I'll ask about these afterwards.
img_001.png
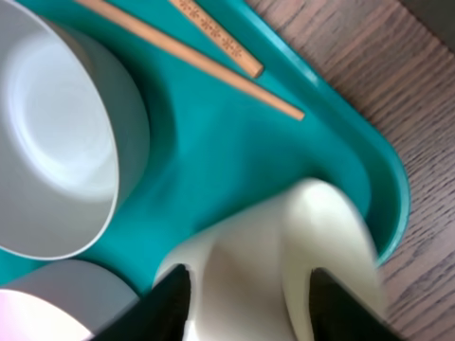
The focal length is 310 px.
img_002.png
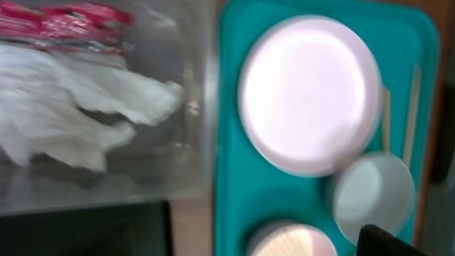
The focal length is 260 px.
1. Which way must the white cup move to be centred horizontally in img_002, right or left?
left
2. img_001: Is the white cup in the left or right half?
left
